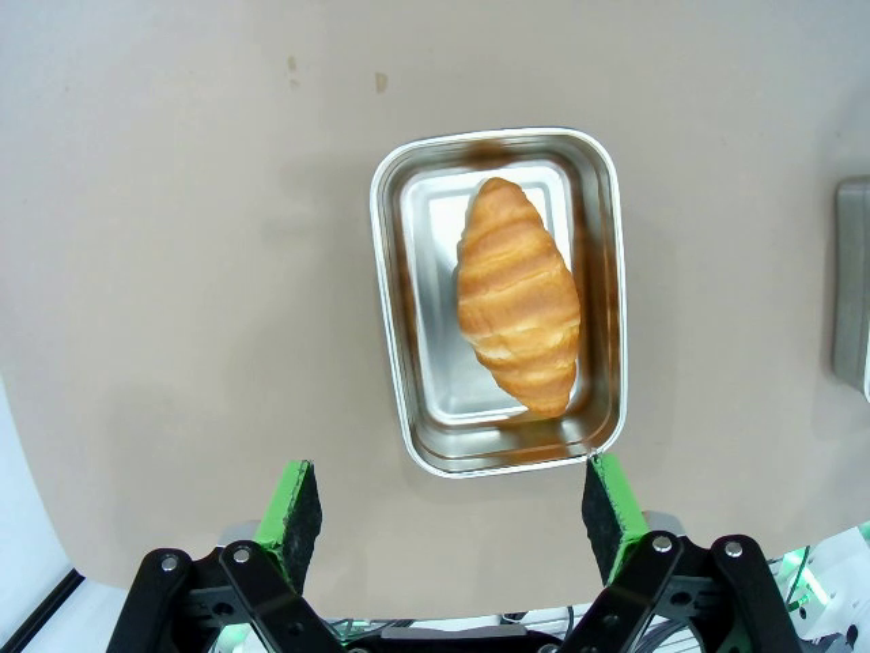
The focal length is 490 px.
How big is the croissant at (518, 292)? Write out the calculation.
True span ≈ 12.5 cm
Edges: (518, 187), (518, 400)
Span in the image = 400 - 187 = 213 px
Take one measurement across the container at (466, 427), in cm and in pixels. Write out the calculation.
True span ≈ 12.7 cm
Edges: (383, 313), (623, 289)
Span in the image = √((623 - 383)² + (313 - 289)²) = 241 px
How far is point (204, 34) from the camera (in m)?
0.260
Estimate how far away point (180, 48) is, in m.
0.262
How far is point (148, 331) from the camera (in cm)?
31.0
